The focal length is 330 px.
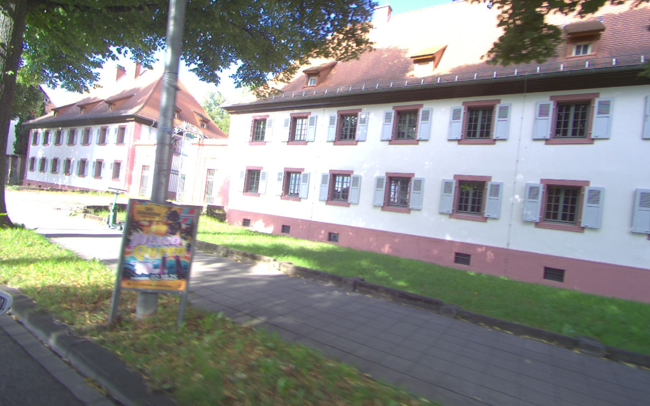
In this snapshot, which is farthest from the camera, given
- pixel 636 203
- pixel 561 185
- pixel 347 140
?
pixel 347 140

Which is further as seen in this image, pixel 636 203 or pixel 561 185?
pixel 561 185

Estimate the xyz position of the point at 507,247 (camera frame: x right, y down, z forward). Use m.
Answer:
(6.94, 1.31, 12.80)

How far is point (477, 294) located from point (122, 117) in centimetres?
3078

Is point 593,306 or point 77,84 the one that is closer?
point 593,306

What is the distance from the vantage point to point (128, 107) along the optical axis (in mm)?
29608

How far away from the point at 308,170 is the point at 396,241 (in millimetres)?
6077

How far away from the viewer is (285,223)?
18.4 metres

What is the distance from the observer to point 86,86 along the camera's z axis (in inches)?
513

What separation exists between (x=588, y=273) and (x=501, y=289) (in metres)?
6.05

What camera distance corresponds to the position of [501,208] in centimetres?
1296

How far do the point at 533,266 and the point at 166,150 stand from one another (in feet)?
42.6

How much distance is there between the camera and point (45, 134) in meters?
37.4

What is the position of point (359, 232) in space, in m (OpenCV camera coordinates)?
(1.57, 0.95, 16.06)

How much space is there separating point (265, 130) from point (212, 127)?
17434 millimetres

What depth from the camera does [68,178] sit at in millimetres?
33638

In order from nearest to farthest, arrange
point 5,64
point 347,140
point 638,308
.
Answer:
point 5,64 < point 638,308 < point 347,140

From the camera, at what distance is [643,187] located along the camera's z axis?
1085 cm

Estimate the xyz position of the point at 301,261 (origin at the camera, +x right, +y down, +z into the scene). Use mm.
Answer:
(-612, 1136, 8066)

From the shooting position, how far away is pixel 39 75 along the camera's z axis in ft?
39.2

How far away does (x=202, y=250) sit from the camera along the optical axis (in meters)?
8.31

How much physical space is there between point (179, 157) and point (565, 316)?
31.6 metres
